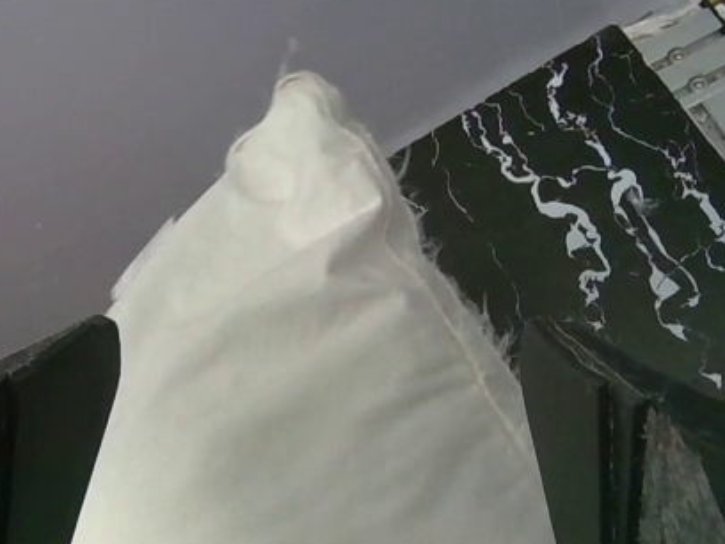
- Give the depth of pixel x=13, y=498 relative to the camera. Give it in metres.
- 0.099 m
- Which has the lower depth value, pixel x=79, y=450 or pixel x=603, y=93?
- pixel x=79, y=450
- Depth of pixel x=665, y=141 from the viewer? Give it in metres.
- 0.458 m
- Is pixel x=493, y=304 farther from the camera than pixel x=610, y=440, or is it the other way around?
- pixel x=493, y=304
